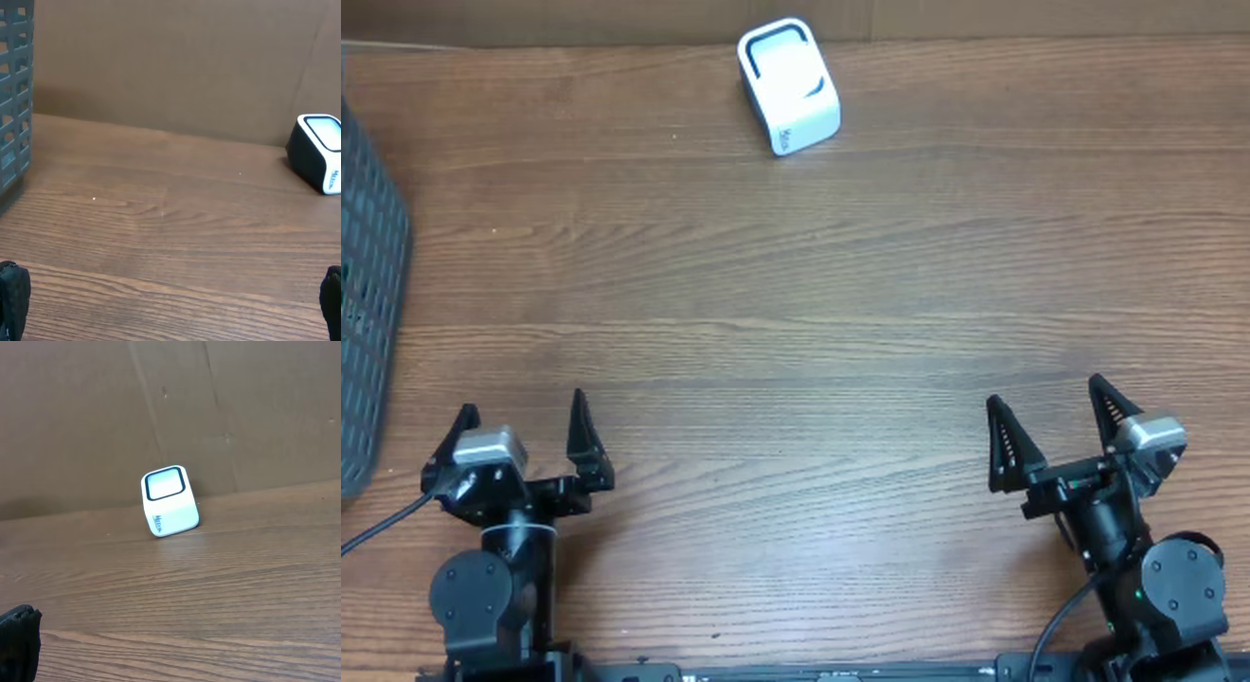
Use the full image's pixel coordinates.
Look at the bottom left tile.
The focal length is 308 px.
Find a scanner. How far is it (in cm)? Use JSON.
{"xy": [169, 501], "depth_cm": 53.4}
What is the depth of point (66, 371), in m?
0.63
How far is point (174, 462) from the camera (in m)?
0.67
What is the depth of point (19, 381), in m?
0.68
